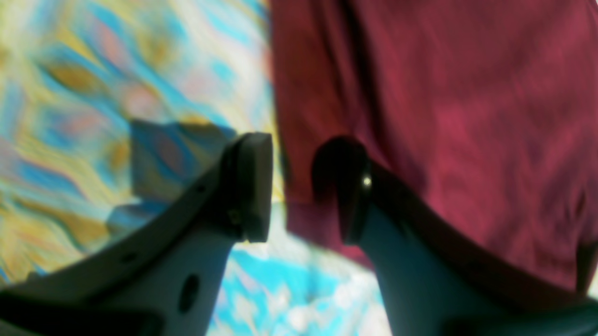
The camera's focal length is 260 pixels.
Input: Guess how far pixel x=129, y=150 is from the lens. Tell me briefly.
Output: The depth at pixel x=129, y=150 is 10.1 cm.
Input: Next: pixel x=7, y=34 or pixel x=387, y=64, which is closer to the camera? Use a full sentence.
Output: Of pixel x=7, y=34 and pixel x=387, y=64, the camera is closer to pixel x=7, y=34.
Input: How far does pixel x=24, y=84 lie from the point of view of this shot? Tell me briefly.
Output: Pixel x=24, y=84 lies at roughly 8.9 cm from the camera.
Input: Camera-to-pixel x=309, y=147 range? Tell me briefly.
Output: The image puts pixel x=309, y=147 at a depth of 12.0 cm.
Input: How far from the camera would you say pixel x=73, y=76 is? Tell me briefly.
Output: The camera sees pixel x=73, y=76 at a depth of 9.2 cm.
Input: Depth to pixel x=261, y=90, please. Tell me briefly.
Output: The z-distance from the camera to pixel x=261, y=90 is 11.1 cm.
